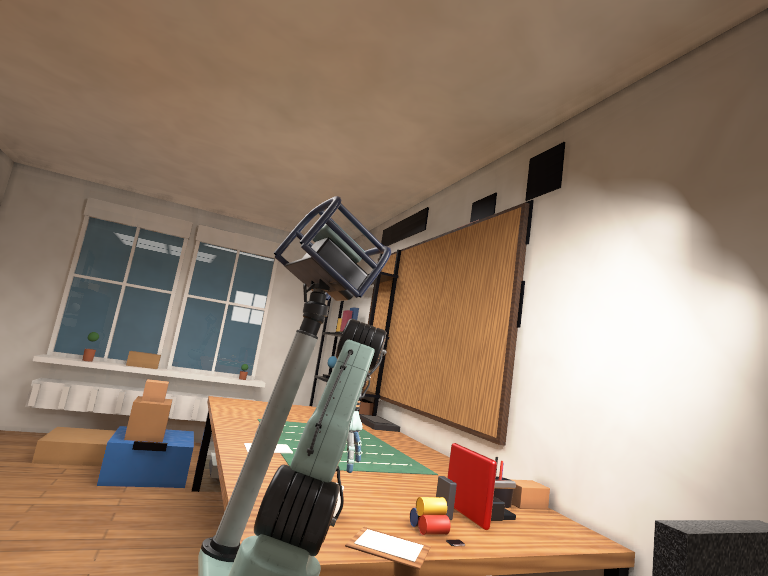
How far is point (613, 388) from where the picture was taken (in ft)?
5.760

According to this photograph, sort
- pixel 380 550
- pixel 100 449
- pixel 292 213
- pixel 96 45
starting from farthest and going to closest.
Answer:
pixel 292 213
pixel 100 449
pixel 96 45
pixel 380 550

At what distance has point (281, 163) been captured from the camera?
11.428 feet

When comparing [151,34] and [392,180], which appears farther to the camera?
[392,180]

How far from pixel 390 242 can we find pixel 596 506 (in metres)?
2.970

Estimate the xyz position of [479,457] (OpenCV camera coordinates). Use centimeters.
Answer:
(35.8, 63.5, 162.1)

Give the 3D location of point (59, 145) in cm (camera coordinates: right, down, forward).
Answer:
(-288.6, -126.7, 384.5)

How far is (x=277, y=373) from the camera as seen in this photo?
5.383 m

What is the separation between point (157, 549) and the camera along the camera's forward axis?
249.7 cm

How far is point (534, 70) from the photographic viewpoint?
199.5 centimetres

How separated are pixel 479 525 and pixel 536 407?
0.743 m

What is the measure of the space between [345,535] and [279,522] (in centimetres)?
71.0

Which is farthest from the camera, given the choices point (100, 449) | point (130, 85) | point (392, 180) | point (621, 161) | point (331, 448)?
point (100, 449)

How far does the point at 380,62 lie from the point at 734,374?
75.73 inches

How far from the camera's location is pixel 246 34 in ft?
6.743

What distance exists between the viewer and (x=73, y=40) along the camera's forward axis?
2.309 metres

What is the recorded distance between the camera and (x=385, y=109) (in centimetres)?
249.7

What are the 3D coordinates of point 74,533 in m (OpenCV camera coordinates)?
(-1.811, 1.437, 2.530)

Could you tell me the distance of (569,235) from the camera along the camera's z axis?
7.033 feet

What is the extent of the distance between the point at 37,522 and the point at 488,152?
3582mm

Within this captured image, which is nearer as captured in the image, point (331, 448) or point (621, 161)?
point (331, 448)

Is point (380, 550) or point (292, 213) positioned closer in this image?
point (380, 550)

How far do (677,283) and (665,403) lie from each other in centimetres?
44.2
